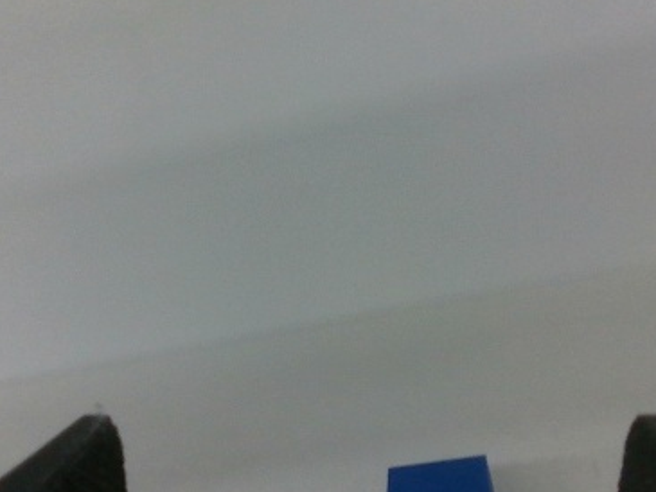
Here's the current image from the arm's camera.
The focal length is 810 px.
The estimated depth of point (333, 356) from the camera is 0.600 metres.
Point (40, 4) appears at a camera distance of 0.581 metres.
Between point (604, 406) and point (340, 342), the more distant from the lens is point (340, 342).
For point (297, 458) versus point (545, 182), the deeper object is point (545, 182).
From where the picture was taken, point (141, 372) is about 0.644 metres away.
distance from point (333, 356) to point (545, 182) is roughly 0.211 metres
